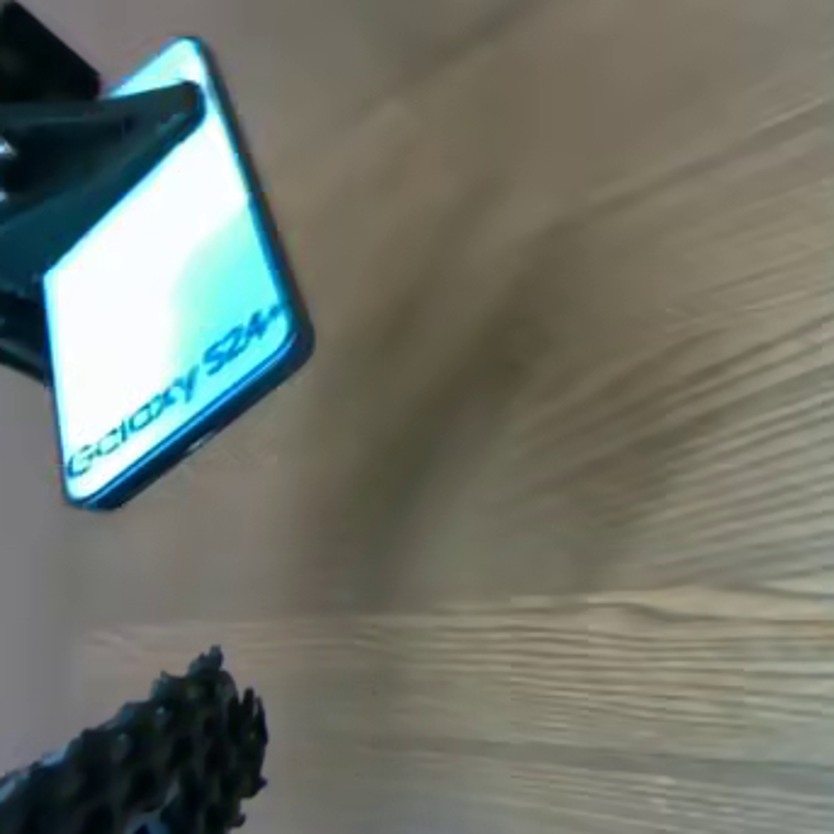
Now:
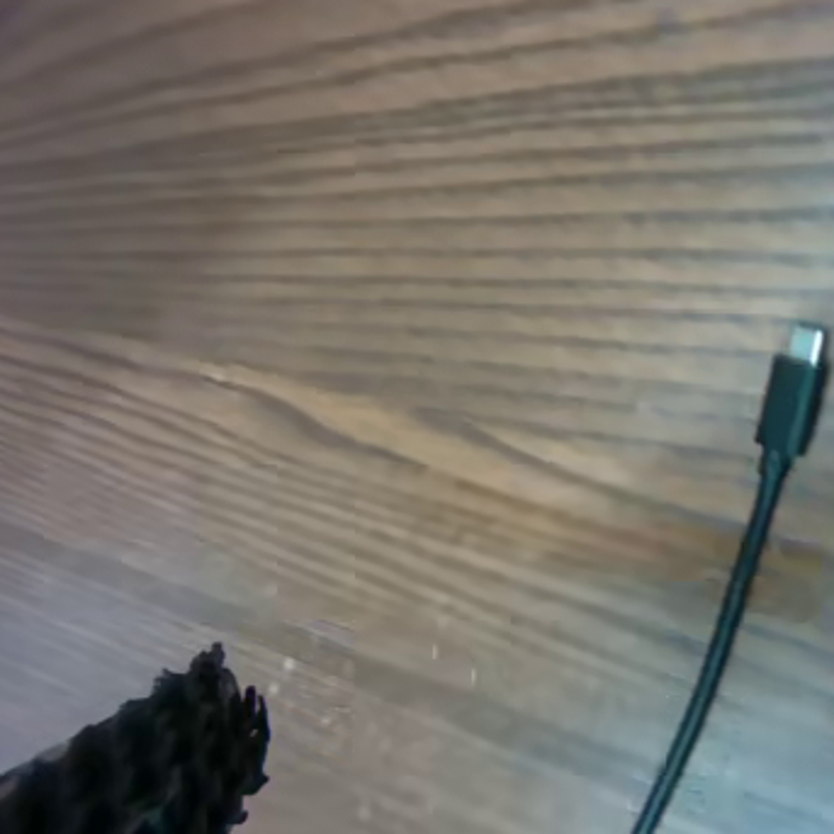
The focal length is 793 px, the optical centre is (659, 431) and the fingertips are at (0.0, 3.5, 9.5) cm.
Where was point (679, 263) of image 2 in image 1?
out of view
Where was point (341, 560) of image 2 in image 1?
[688, 696]
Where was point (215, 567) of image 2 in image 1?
[604, 727]
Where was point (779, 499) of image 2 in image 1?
out of view
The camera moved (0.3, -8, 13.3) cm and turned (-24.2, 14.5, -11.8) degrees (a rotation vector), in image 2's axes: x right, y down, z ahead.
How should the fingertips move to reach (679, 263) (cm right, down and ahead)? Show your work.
In image 1: out of view, so can't triangulate
Depth ≈ 18.2 cm
Right of the camera = (x - centre x) · depth / focal length = (679 - 659) · 18.2 / 793 = 0.5 cm
Down from the camera = (y - centre y) · depth / focal length = (263 - 431) · 18.2 / 793 = -3.9 cm
Offset = (right, down, depth) - fingertips = (0.5, -3.9, 18.2) - (0.0, 3.5, 9.5) = (0.5, -7.4, 8.7) cm
Would closing now pinch that exact spot? no
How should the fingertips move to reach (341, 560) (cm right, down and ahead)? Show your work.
In image 1: (688, 696)
Lens distortion: small
Corrected for the turn = (688, 696) rotated by (24.2, -14.5, 11.8) degrees = (466, 334)
Parallax in y = 334 - 560 = -226 px
Pixels from centre = 334 - 431 = -97 px
Depth = (focal length · move down - pixels from centre · move ahead) / parallax = (793 · (-8) - (-97) · 13.3) / (-226) = (-6344 - (-1290.1)) / (-226) = -5053.9 / (-226) = 22.4 cm
Right of the camera = (x - centre x) · depth / focal length = (341 - 659) · 22.4 / 793 = -9.0 cm
Down from the camera = (y - centre y) · depth / focal length = (560 - 431) · 22.4 / 793 = 3.6 cm
Offset = (right, down, depth) - fingertips = (-9.0, 3.6, 22.4) - (0.0, 3.5, 9.5) = (-9.0, 0.1, 12.9) cm
Would closing now pinch that exact spot? no
